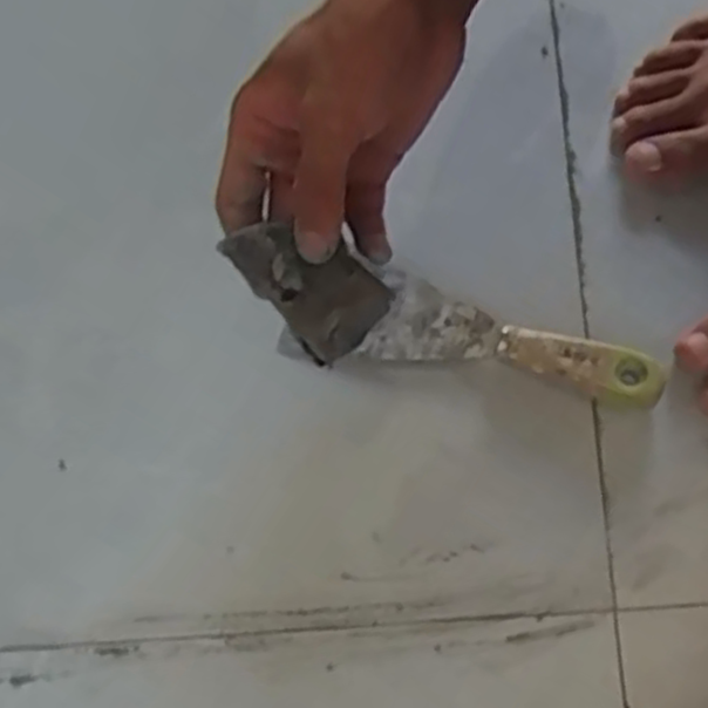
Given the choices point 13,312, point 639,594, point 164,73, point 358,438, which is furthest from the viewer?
point 164,73

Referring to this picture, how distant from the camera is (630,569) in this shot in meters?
0.426

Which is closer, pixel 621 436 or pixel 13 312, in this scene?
pixel 621 436

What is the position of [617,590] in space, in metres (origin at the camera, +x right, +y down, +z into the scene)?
(0.134, 0.121, 0.423)

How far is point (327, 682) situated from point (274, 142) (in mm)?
254

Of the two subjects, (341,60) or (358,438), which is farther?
(358,438)

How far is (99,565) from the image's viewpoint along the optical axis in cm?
45.3

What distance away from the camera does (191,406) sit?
48.7 centimetres

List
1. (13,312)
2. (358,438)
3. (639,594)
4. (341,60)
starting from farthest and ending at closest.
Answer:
(13,312) > (358,438) > (639,594) > (341,60)

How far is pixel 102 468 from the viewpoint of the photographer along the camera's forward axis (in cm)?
47.4

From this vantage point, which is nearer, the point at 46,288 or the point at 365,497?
the point at 365,497

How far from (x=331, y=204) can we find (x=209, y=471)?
0.549ft

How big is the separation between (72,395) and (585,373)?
0.902ft

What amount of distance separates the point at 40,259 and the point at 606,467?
33.4cm

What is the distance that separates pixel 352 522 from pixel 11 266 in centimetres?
23.8

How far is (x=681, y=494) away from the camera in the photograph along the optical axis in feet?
1.432

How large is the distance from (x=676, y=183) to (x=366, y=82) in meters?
0.213

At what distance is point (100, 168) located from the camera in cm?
55.4

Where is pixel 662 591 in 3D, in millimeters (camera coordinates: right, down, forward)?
(158, 121, 420)

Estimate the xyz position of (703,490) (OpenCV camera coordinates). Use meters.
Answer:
(0.184, 0.072, 0.436)

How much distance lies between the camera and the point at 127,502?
0.467 meters

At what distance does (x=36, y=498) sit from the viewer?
1.539ft

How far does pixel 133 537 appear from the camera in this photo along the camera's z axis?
1.507ft
